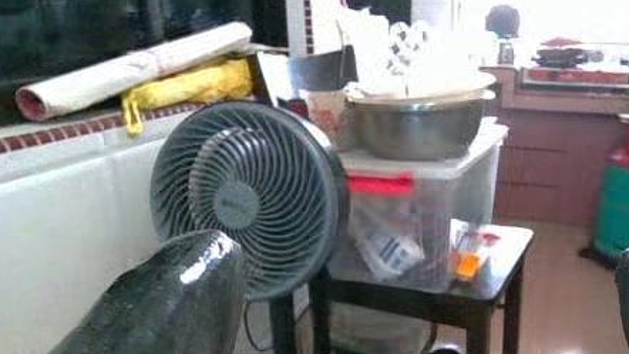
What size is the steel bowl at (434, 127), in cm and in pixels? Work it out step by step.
Actual span ~ 23.0 cm
Edge pixels: (352, 133), (479, 124)
Apparent span = sqrt((479 - 352)**2 + (133 - 124)**2) = 127 px
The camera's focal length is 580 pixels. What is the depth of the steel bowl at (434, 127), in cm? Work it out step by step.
Depth = focal length * actual span / apparent span = 580 * 23.0 / 127 = 105.0 cm
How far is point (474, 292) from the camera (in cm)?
105.1
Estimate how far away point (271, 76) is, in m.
1.051
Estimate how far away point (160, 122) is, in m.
0.867
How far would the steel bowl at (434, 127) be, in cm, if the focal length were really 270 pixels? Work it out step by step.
Depth = focal length * actual span / apparent span = 270 * 23.0 / 127 = 48.9 cm
